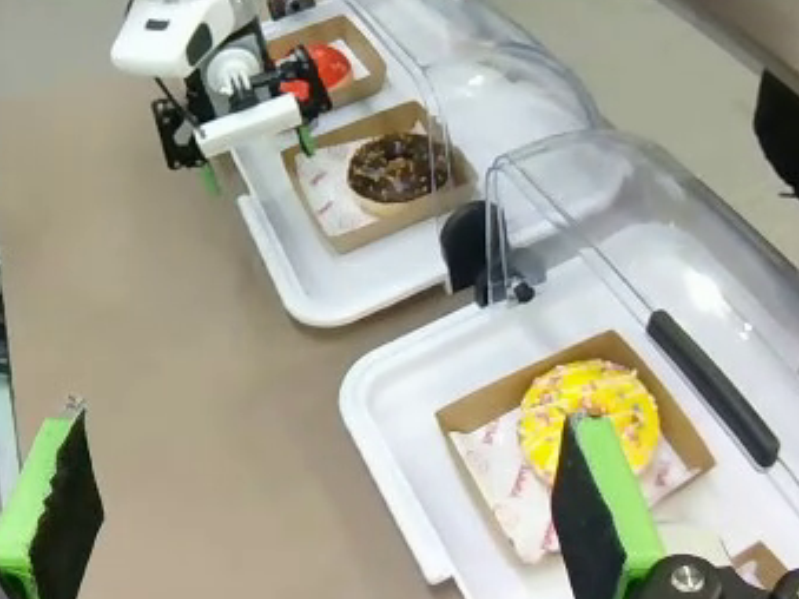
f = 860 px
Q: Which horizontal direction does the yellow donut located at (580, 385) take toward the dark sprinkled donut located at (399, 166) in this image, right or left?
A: left
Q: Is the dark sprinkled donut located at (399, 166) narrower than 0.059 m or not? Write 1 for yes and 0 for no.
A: 0
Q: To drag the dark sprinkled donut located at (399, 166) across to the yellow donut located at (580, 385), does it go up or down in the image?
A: down
